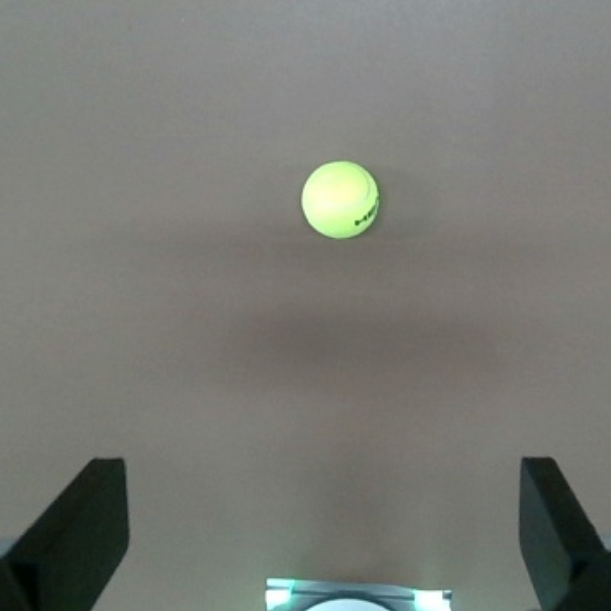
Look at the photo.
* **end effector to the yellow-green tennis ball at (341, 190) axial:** 39.0 centimeters
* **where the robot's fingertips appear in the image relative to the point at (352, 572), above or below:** above
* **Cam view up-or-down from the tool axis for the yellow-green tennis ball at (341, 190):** up
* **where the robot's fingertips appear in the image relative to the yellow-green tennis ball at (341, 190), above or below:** below
